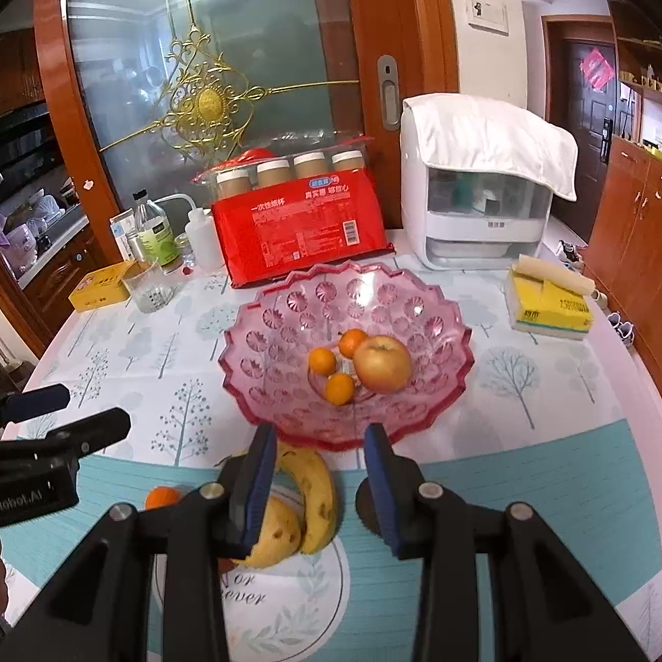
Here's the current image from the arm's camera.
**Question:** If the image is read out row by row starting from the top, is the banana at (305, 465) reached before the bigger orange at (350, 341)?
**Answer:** no

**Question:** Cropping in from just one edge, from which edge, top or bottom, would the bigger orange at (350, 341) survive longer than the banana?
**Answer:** bottom

